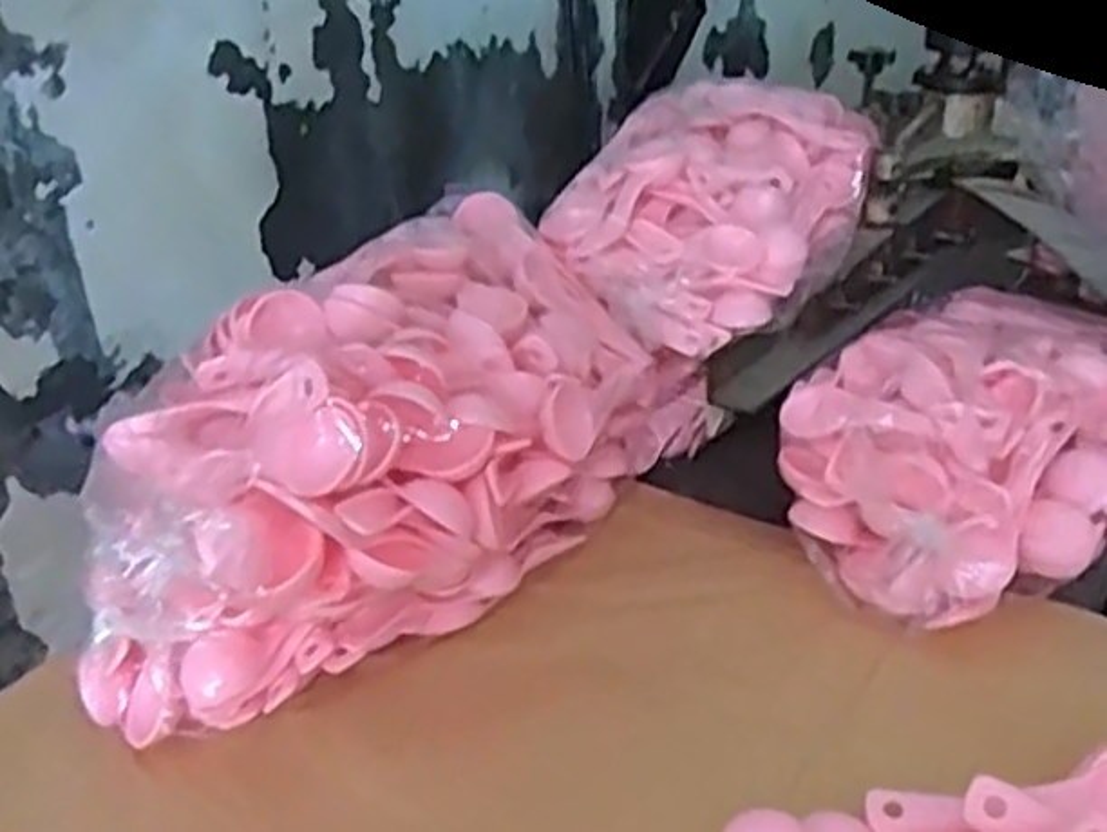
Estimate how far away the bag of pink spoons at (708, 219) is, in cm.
75.3
